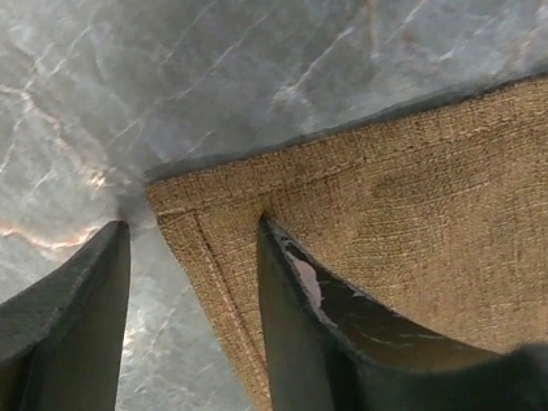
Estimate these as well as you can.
Query: What's the range from the camera to the surface at (x=232, y=41)? Report lengths in millimetres.
Result: 121mm
Query: Estimate the camera's range to the surface at (x=88, y=364). Report lengths in millimetres.
Result: 88mm
Query: Of the two, the surface at (x=3, y=144) and the surface at (x=470, y=311), which is closest to the camera?
Result: The surface at (x=3, y=144)
Query: Depth reading at the surface at (x=469, y=247)? Report lengths in millimetres.
Result: 158mm
Query: Less than 400mm from the camera: is that where the surface at (x=496, y=243) is? Answer yes or no.
Result: Yes
Query: Is the surface at (x=446, y=142) out past 70mm from the camera? Answer yes or no.
Result: Yes
